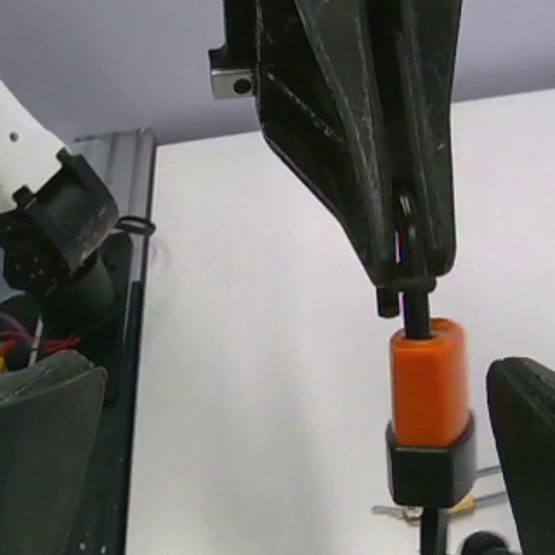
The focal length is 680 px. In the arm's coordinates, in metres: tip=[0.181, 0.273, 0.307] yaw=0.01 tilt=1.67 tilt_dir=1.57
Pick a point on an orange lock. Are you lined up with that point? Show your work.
Orange lock: pixel (427, 373)
Where the gripper would land if it went straight down: below the image
Offset right in the image ≈ 0.031 m
Offset up in the image ≈ 0.010 m
Image right, in the arm's axes = (cos(yaw), sin(yaw)) = (cos(0.01), sin(0.01)) = (1.000, 0.010)
Image up, in the arm's axes = (-sin(yaw), cos(yaw)) = (-0.010, 1.000)
Move = offset right × image right + offset up × image up = 0.031 × (1.000, 0.010) + 0.010 × (-0.010, 1.000) = (0.031, 0.010) m
Goal = tip + move = (0.181, 0.273) + (0.031, 0.010) = (0.212, 0.283) m
Distance to move = √(0.031² + 0.010²) = 0.033 m
Lined up (within 0.02 m)? 0.033 ≥ 0.02, so no
